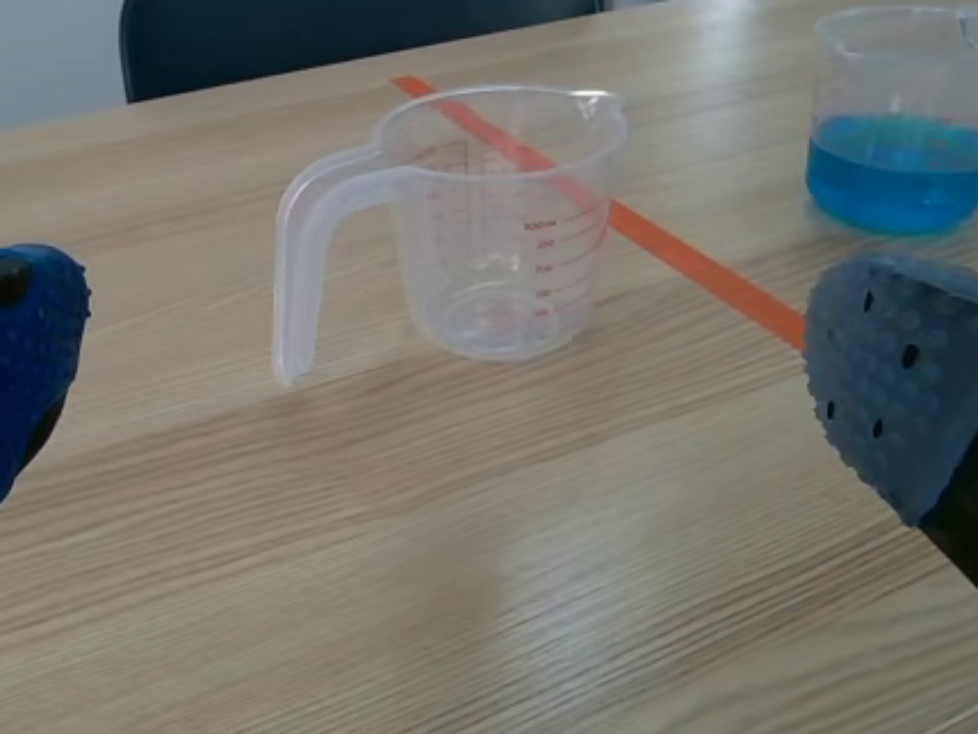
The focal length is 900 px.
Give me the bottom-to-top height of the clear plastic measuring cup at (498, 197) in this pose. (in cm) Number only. 9.1
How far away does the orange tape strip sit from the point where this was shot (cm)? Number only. 39.1
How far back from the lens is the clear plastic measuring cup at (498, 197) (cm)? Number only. 30.2
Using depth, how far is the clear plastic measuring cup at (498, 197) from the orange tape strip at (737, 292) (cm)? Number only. 15.2
